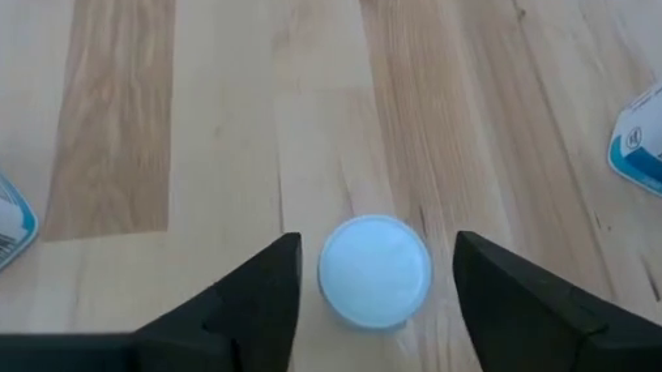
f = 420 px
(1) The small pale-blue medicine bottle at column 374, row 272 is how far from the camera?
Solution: 0.097 m.
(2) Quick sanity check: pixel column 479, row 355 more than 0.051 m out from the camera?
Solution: Yes.
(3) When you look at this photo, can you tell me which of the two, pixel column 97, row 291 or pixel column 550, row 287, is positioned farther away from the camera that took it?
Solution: Pixel column 97, row 291.
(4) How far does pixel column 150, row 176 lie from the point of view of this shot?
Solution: 0.175 m.
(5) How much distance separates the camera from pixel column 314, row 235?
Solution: 0.166 m.
